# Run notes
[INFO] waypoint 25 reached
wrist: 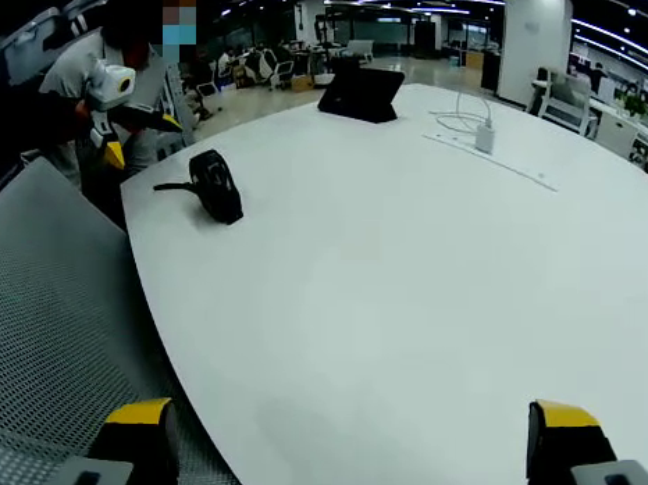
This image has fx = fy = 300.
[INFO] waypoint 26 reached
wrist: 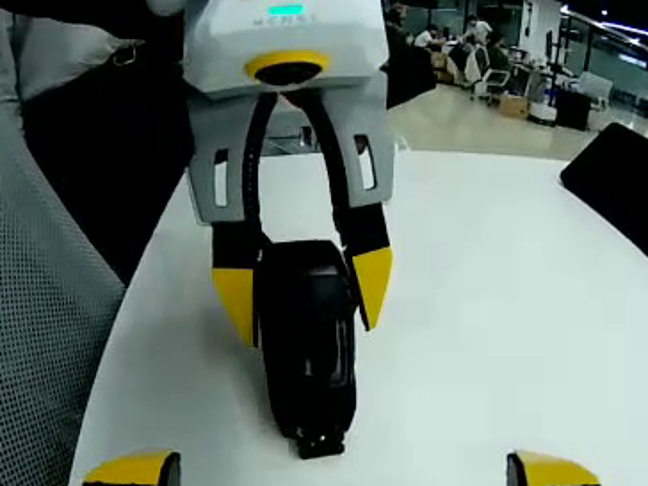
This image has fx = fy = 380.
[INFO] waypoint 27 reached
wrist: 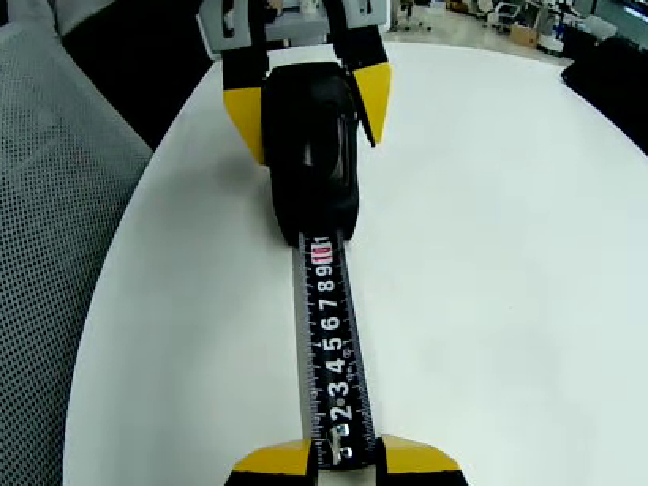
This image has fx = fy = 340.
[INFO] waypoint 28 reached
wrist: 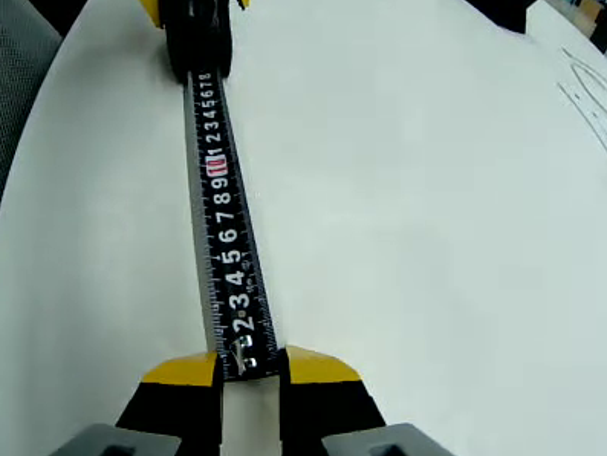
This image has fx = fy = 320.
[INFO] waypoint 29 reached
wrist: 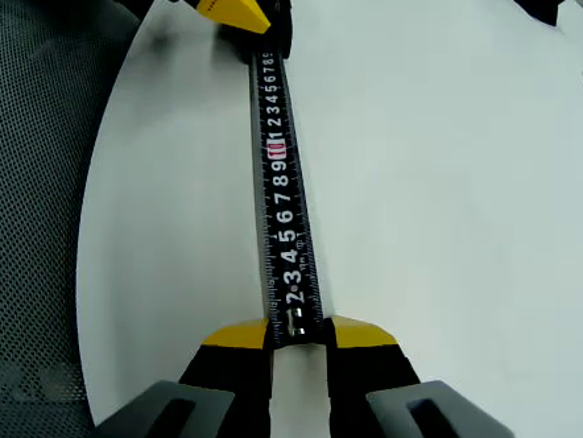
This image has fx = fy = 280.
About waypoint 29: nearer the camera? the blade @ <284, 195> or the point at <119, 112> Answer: blade @ <284, 195>
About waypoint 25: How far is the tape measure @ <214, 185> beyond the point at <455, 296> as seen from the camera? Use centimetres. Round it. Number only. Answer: 10
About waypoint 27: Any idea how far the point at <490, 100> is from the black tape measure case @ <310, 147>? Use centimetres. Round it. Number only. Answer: 28
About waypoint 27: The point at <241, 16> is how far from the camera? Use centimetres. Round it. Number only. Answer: 14
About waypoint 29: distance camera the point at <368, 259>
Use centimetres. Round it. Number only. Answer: 14
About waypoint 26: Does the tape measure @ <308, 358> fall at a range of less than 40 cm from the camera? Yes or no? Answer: Yes
